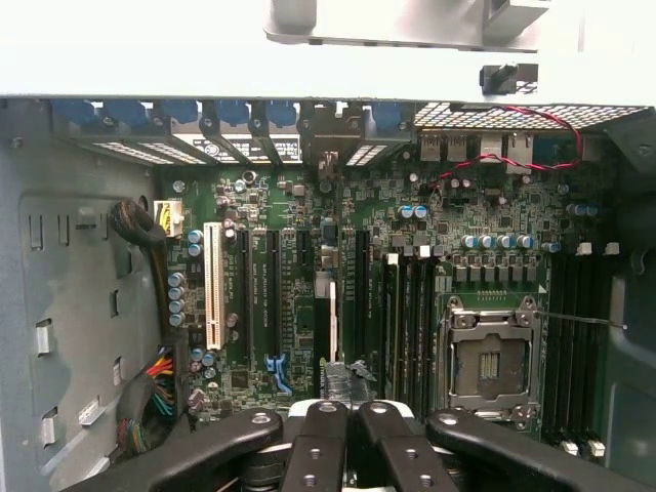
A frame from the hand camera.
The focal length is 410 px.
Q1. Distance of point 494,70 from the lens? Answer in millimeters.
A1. Point 494,70 sits about 131 millimeters away.

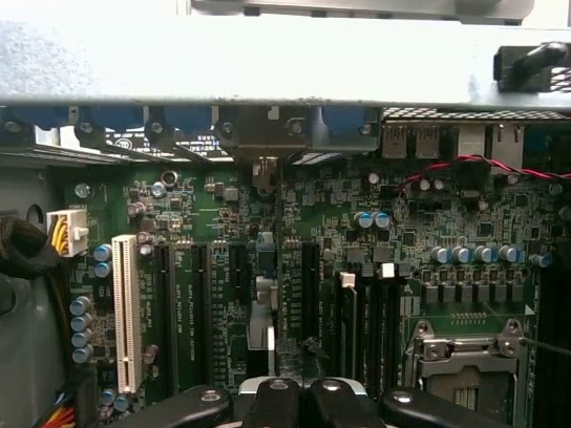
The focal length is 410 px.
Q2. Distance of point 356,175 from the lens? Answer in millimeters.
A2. Point 356,175 sits about 235 millimeters away.

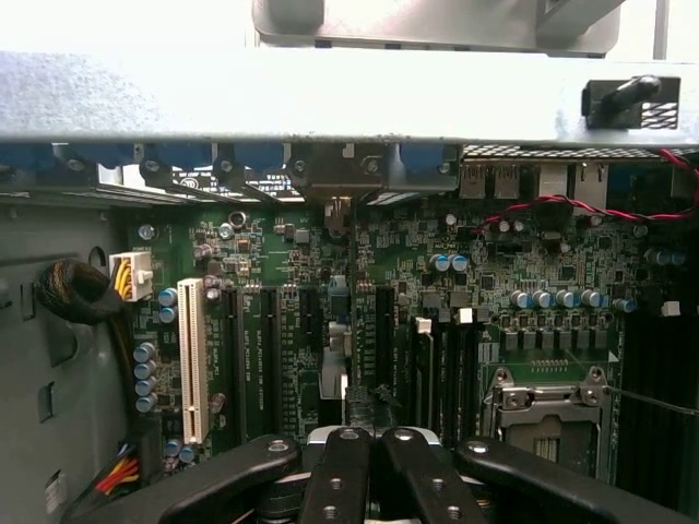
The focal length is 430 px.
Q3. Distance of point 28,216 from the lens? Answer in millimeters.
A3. Point 28,216 sits about 162 millimeters away.

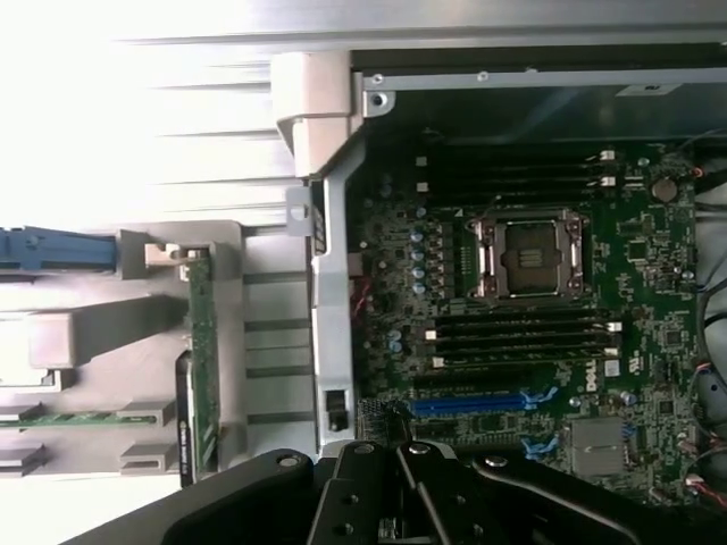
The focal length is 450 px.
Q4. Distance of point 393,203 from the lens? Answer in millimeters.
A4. Point 393,203 sits about 357 millimeters away.

